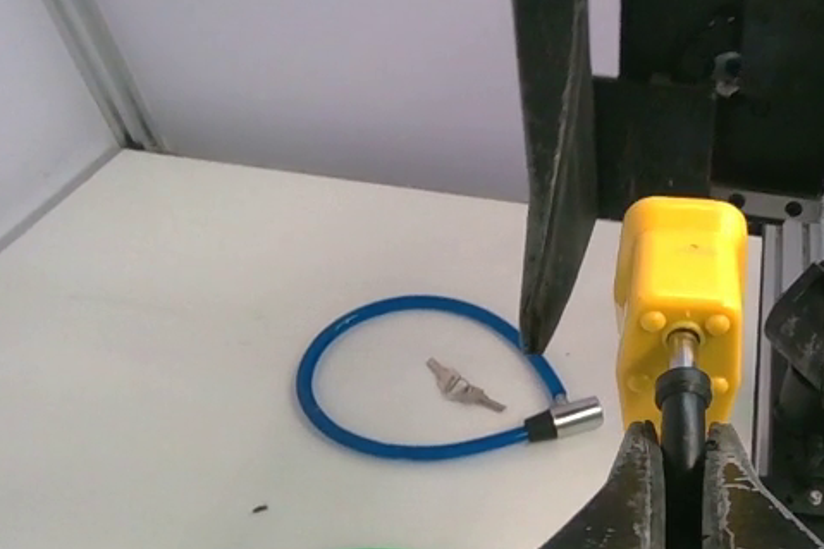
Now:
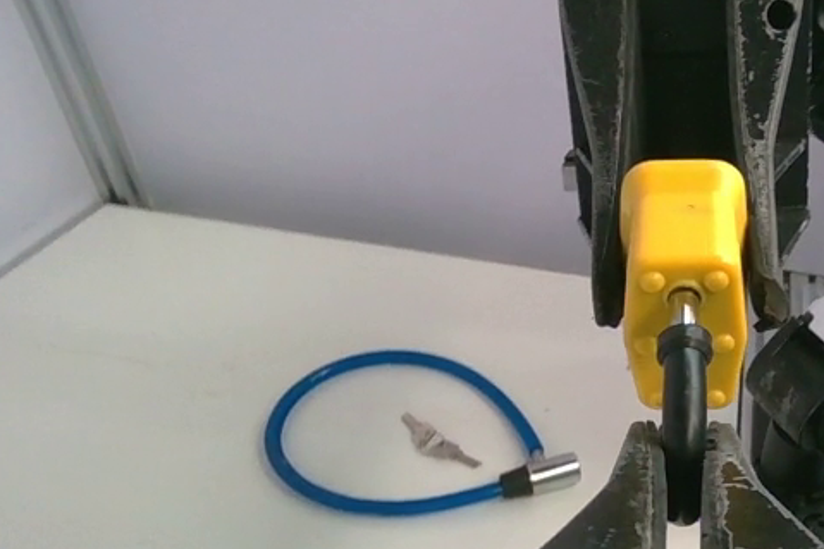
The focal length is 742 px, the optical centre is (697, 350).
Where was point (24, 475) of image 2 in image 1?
[74, 426]
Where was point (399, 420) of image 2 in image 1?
[425, 366]
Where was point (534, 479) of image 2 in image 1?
[557, 423]
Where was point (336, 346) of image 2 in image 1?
[361, 292]
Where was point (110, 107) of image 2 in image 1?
[118, 50]
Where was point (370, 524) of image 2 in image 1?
[402, 469]
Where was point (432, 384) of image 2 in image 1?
[456, 329]
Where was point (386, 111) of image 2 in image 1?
[394, 48]
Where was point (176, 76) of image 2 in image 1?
[180, 17]
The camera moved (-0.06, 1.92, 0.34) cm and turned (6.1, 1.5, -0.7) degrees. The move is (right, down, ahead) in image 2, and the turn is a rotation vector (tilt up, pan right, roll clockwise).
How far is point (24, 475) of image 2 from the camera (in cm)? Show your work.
In image 1: (74, 426)
Lens distortion: too large to triangulate
Estimated depth ≈ 53.4 cm
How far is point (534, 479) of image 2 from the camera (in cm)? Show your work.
In image 1: (557, 423)
Lens distortion: small
Without the rotation = (557, 423) rotated by (-6.1, -1.5, 0.7) degrees = (533, 503)
Shift in y = 503 - 479 = 24 px
Pixels from centre = 503 - 350 = 153 px
Depth = (focal length · move down - pixels from centre · move ahead) / shift = (742 · 1.92 - 153 · 0.34) / 24 = (1424.64 - 52.02) / 24 = 1372.62 / 24 = 57.2 cm
